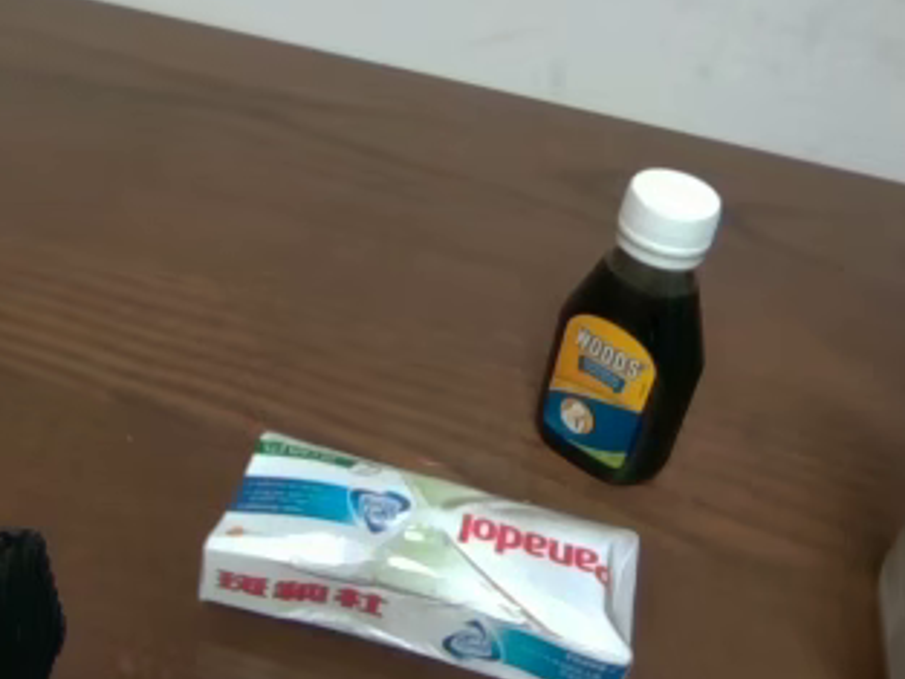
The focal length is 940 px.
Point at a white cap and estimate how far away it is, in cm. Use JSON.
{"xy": [663, 223], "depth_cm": 29.0}
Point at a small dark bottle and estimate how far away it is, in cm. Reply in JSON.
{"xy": [625, 365], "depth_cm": 31.4}
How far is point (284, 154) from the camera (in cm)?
51.2
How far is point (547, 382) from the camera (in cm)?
34.2
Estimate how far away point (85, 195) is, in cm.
44.9
